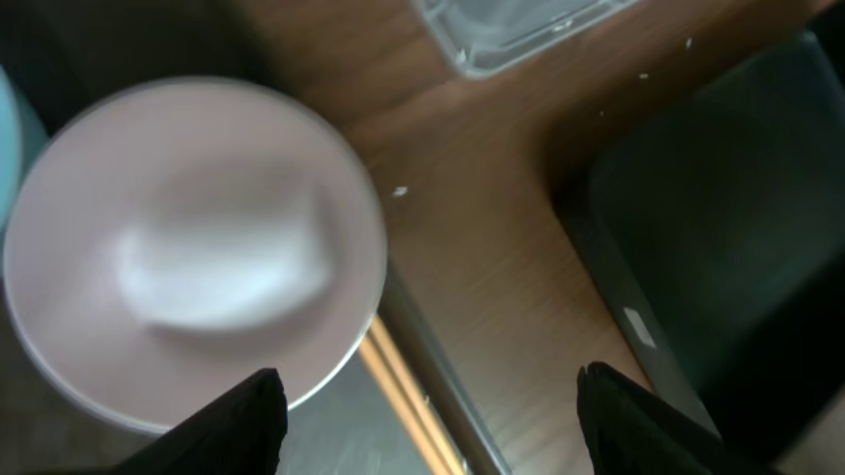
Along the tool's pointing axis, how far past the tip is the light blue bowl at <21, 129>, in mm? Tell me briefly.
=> Still 70 mm.
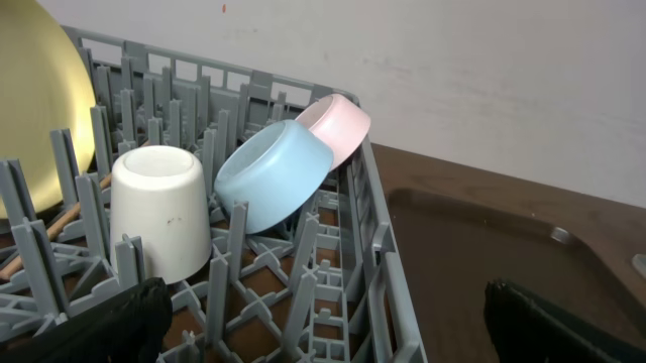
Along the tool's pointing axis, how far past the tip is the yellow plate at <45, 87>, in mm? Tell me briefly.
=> Still 262 mm.
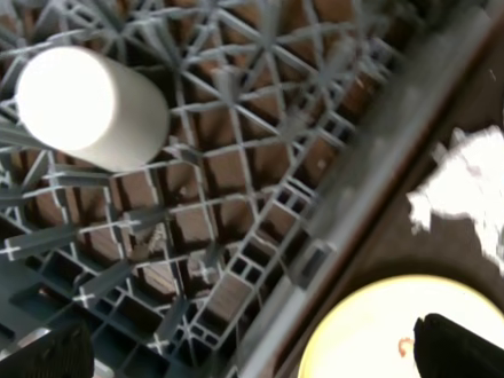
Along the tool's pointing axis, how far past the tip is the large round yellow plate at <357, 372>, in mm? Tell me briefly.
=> Still 149 mm.
